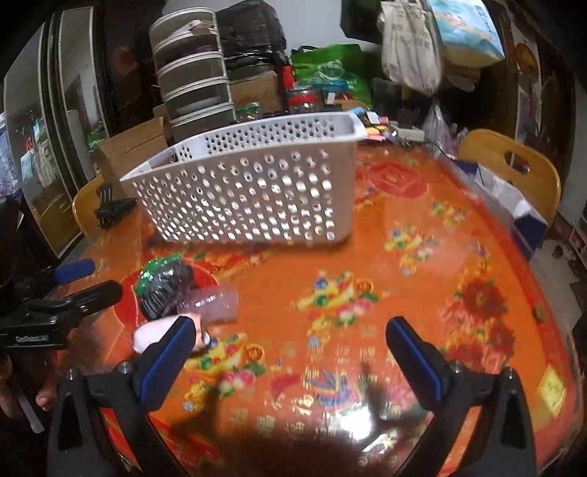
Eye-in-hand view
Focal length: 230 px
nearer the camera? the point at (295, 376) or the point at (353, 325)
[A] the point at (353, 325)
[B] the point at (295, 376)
[B]
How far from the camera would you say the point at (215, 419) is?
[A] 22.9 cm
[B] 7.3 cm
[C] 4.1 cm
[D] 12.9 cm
[D]
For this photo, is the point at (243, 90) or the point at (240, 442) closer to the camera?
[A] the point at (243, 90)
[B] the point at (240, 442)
[B]
